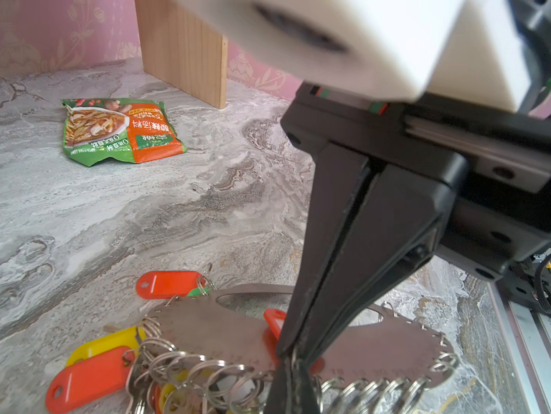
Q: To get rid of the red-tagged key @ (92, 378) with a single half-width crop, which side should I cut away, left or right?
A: Left.
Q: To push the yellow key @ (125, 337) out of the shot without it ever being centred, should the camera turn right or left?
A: Right.
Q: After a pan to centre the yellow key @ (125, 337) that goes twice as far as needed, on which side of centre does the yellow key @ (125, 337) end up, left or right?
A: Right.
